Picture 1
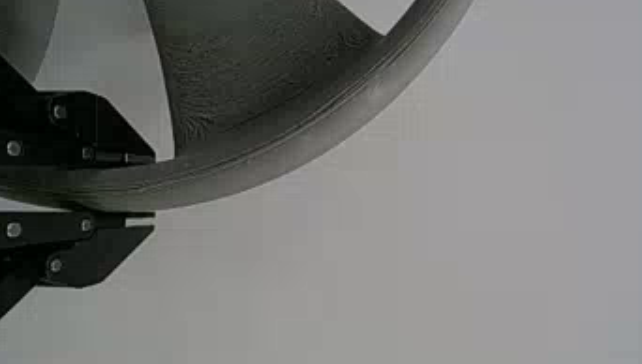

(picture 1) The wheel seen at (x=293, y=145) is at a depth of 11.9cm.
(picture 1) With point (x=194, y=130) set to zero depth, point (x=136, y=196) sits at -2.0cm.
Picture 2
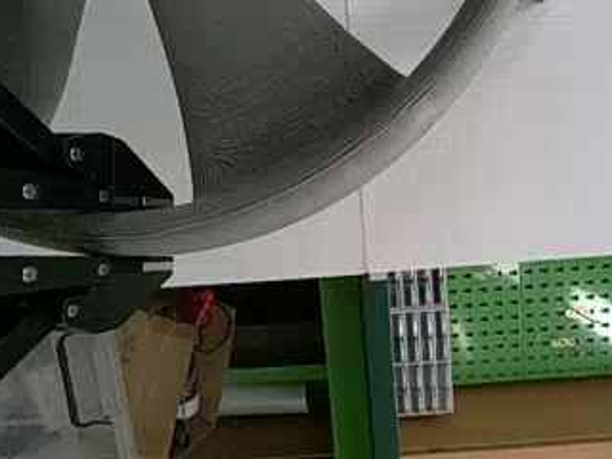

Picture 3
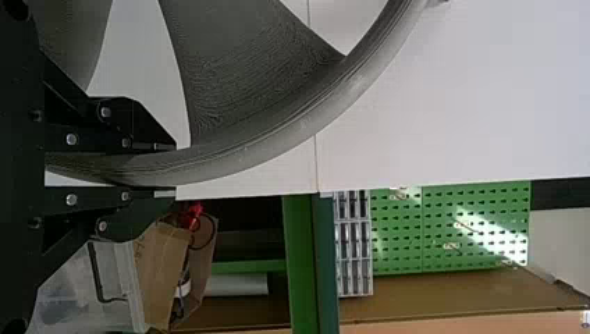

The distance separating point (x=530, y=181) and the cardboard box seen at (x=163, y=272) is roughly 157.5cm.
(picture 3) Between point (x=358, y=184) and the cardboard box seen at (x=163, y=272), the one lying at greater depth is the cardboard box seen at (x=163, y=272).
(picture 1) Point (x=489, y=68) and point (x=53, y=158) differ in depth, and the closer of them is point (x=53, y=158).
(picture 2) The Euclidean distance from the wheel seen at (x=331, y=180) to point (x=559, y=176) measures 40.8cm.
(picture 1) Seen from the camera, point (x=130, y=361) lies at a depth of 29.9cm.
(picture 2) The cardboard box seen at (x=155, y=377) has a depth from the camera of 83.6cm.
